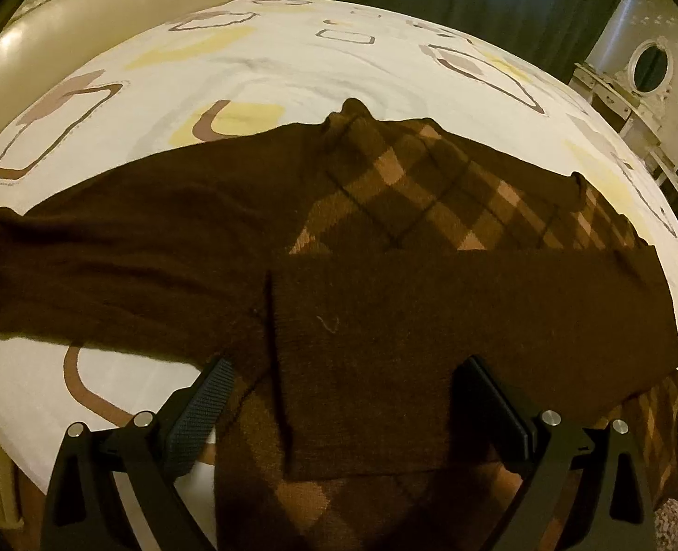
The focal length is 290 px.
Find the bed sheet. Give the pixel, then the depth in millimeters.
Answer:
(299,70), 257 millimeters

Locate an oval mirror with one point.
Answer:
[652, 66]

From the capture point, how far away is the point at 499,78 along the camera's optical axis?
16.46 inches

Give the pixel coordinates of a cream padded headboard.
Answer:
[90,19]

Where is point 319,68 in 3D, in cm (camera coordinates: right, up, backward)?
(-2.4, 24.2, -26.7)

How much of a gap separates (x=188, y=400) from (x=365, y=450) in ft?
0.201

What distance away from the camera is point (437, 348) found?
0.108m

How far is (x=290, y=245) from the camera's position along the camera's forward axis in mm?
126

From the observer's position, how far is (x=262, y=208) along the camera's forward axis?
13.4 cm

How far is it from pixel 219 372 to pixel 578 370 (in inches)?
7.01

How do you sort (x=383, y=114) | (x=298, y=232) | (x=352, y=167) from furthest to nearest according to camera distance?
(x=383, y=114) → (x=352, y=167) → (x=298, y=232)

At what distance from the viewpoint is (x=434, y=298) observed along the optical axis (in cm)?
12.0

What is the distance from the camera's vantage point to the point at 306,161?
155mm

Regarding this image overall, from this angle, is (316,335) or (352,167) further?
(352,167)

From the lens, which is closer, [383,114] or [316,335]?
[316,335]

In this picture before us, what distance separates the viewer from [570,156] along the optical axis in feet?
0.906

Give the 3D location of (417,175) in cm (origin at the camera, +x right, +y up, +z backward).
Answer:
(4.8, 6.2, -16.3)

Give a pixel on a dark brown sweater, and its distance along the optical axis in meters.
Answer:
[197, 247], 0.118 meters

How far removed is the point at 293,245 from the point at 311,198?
0.031 m

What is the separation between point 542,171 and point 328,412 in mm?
274

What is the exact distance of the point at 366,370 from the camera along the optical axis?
101 millimetres
